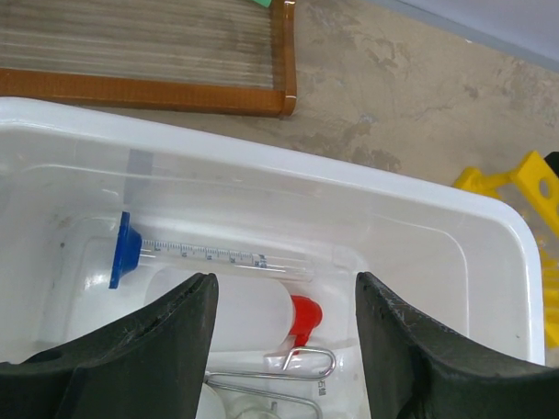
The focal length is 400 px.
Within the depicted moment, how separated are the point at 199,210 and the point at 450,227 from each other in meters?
0.181

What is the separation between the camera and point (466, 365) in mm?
64

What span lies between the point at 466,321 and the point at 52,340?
31.2 centimetres

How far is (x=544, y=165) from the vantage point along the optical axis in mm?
383

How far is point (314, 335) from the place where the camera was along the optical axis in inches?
14.55

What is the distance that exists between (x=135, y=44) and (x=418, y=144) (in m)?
0.306

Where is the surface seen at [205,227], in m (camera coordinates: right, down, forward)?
(-0.063, 0.015, 0.345)

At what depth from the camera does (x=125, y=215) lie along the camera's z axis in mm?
310

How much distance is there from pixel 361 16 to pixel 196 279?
0.409 m

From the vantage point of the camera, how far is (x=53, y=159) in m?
0.198

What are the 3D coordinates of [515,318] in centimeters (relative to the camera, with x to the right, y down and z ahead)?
(15.1, 7.0, 24.1)

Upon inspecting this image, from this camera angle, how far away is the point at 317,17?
0.423 meters

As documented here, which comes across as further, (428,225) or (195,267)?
(195,267)

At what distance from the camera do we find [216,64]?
37.9cm

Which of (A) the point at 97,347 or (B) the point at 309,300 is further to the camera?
(B) the point at 309,300

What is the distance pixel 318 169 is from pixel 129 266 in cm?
17.8

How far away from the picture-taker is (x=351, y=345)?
1.252 feet

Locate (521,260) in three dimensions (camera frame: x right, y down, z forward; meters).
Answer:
(0.153, 0.032, 0.238)

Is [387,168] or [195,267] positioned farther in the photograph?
[387,168]

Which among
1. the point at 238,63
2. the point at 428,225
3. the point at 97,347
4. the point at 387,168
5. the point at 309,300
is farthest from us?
the point at 387,168

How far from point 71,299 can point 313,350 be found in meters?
0.207

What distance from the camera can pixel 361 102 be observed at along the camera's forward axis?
425 millimetres

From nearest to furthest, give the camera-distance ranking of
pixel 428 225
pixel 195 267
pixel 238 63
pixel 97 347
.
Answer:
1. pixel 97 347
2. pixel 428 225
3. pixel 195 267
4. pixel 238 63
